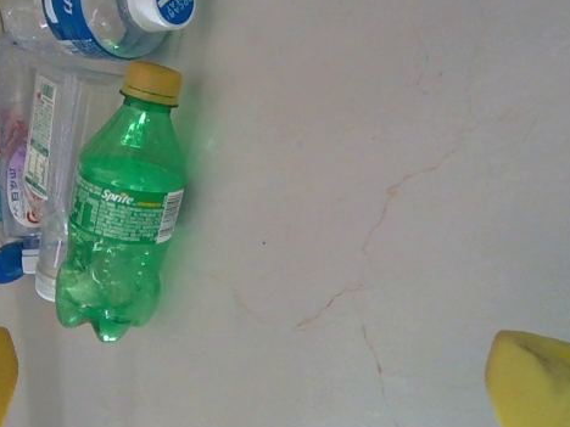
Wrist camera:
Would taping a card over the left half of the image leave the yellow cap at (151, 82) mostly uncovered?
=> No.
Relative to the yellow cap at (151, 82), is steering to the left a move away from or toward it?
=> Toward.
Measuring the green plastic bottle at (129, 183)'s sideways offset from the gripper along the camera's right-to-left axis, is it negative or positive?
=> Positive.
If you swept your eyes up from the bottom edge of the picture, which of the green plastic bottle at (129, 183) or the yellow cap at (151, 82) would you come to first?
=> The green plastic bottle.
